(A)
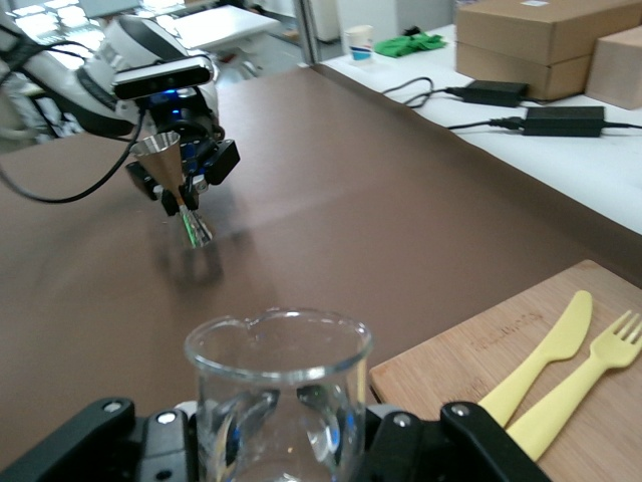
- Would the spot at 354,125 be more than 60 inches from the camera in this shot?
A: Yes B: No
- B
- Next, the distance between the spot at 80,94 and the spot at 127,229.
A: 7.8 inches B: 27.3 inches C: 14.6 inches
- A
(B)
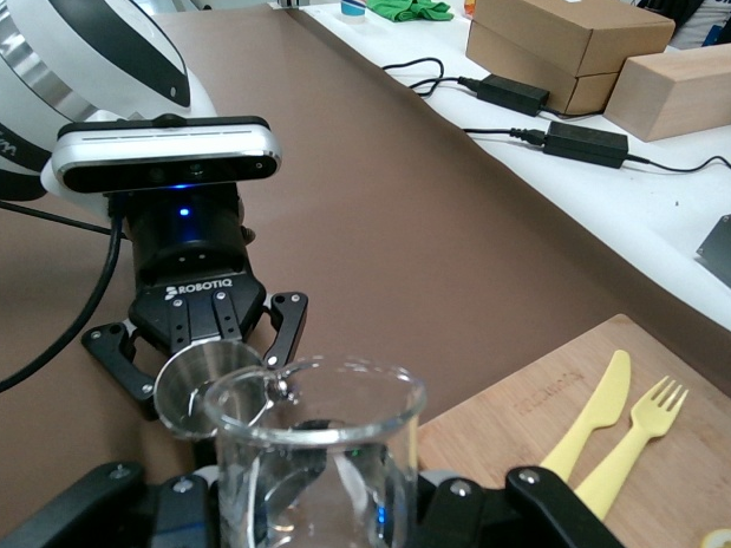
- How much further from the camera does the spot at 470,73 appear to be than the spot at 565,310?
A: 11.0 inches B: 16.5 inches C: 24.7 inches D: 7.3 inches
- B
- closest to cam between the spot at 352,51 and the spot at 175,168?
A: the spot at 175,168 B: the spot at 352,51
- A
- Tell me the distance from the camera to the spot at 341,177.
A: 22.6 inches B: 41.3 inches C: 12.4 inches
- A
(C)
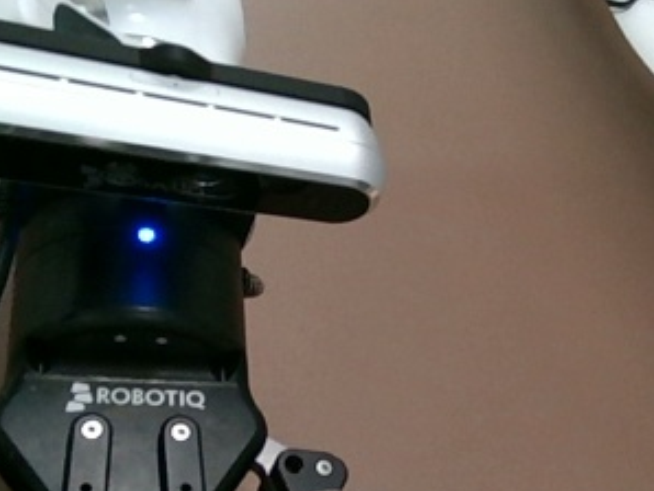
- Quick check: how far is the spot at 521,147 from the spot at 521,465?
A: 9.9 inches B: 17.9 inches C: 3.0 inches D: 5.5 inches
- A
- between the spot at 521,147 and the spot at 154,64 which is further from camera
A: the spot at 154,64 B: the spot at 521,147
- B
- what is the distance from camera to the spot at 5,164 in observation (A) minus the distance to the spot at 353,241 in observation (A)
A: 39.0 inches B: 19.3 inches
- B
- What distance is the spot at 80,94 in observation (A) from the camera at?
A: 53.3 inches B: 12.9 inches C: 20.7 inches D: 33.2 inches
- C
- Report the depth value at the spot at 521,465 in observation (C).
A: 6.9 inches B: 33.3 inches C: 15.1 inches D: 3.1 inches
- C
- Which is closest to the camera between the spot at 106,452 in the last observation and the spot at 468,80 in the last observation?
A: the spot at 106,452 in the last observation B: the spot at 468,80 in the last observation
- A
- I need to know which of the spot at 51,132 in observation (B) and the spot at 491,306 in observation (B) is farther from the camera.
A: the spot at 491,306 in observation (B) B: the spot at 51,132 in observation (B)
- A
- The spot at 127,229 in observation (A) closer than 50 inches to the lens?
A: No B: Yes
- B
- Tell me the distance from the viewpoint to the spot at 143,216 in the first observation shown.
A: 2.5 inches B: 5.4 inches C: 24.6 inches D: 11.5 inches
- C
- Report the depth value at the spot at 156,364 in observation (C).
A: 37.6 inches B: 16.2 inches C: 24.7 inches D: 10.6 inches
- D
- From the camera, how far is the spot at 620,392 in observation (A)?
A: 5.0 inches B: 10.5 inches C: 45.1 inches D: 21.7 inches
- B
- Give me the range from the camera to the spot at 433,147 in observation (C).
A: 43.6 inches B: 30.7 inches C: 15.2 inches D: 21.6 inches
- D
